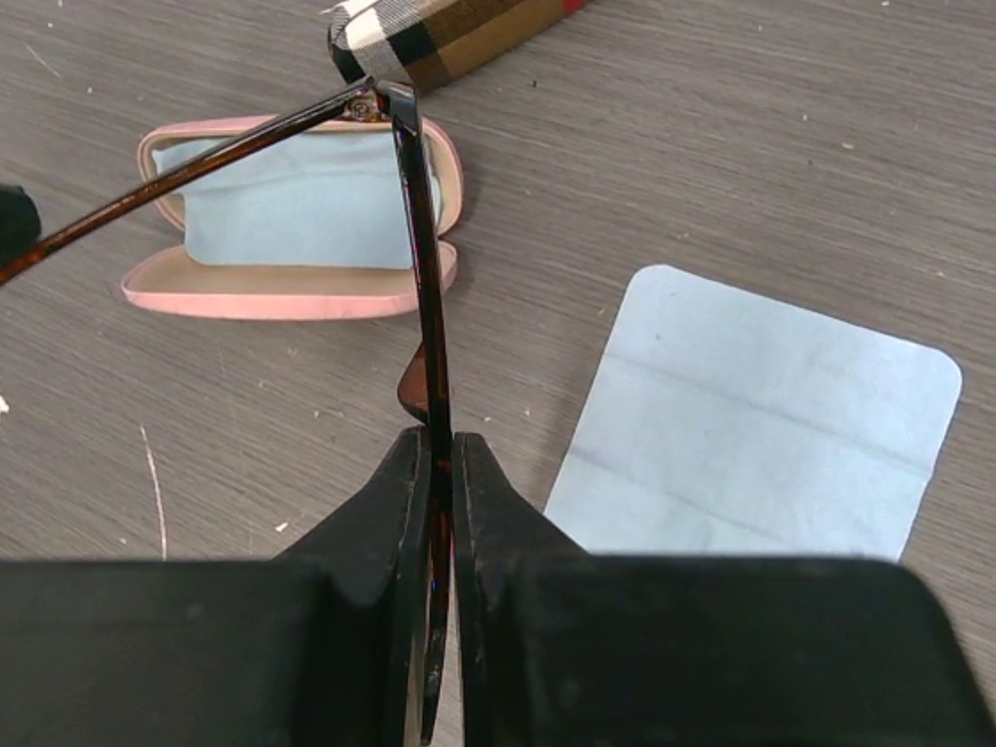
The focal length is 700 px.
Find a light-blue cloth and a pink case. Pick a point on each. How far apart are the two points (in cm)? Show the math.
Light-blue cloth: at (752, 425), depth ≈ 29.2 cm
Pink case: at (170, 282), depth ≈ 33.4 cm
Gap across the image ≈ 26.9 cm
Depth gap = 33.4 − 29.2 = 4.2 cm
Straight-line distance = √(gap across the image² + depth gap²) = √(26.9² + 4.2²) = 27.2 cm
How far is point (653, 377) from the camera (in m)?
0.304
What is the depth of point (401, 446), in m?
0.133
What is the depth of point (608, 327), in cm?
31.2
